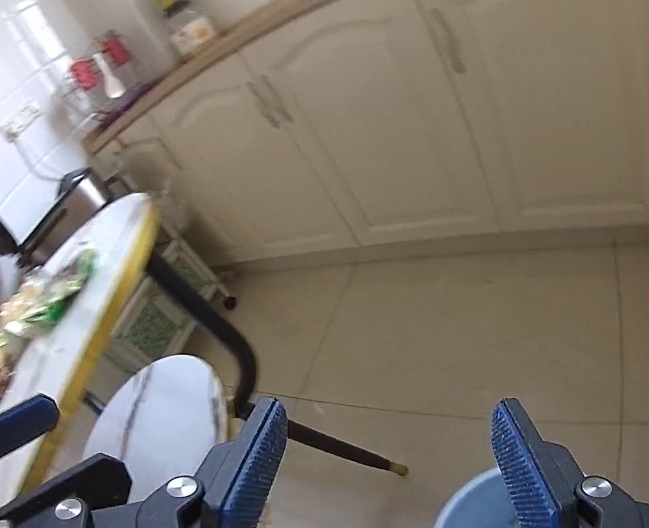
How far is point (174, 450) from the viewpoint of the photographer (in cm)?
45.2

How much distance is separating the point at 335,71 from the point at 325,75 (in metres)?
0.03

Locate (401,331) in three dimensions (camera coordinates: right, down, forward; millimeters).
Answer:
(193, 169, 1009)

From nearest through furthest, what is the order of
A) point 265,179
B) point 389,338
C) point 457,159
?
point 457,159 < point 389,338 < point 265,179

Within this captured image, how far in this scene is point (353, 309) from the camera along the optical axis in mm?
1150

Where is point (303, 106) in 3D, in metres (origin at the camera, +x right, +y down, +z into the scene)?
(-0.057, -0.365, 0.905)

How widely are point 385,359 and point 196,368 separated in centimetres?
54.6

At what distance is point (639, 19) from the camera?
1.476ft

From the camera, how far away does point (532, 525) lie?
0.07 m

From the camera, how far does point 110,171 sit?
4.379 feet

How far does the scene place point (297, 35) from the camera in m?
0.77

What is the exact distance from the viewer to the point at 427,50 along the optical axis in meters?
0.69

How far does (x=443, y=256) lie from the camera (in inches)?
43.62

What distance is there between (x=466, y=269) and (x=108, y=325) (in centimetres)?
94.1

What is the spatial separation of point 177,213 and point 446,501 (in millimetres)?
1140

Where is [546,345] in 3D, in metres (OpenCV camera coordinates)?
(0.474, 0.169, 0.778)

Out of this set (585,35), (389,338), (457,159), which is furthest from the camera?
(389,338)

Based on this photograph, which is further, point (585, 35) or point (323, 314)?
point (323, 314)

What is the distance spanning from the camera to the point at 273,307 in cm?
133.6

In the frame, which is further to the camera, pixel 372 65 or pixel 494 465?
pixel 372 65

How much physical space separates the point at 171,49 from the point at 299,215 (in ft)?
2.92

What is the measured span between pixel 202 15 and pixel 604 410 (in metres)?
1.75

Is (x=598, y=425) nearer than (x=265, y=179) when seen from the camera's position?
Yes
